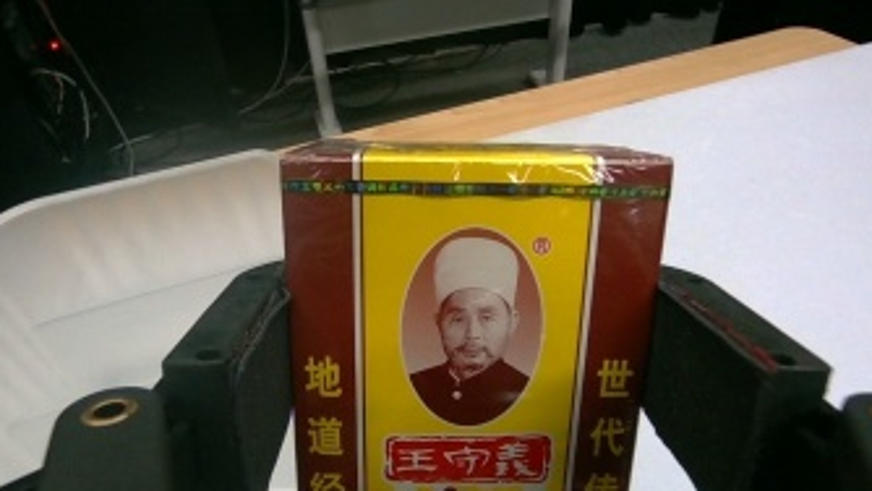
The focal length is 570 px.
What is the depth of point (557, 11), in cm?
158.5
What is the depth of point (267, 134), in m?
1.667
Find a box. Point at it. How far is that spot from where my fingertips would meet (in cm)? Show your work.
Where the fingertips would meet: pixel (458, 307), depth: about 11.4 cm
Box: pixel (473, 249), depth: about 8.4 cm
Forward = object depth - fingertip depth = 8.4 - 11.4 = -3.0 cm
Right of the fingertips: about 0.0 cm
Down from the fingertips: about -1.0 cm
Straight-line distance = sqrt(forward^2 + right^2 + down^2) = sqrt((-3.0)^2 + 0.0^2 + (-1.0)^2) = 3.2 cm
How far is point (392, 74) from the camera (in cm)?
188.4
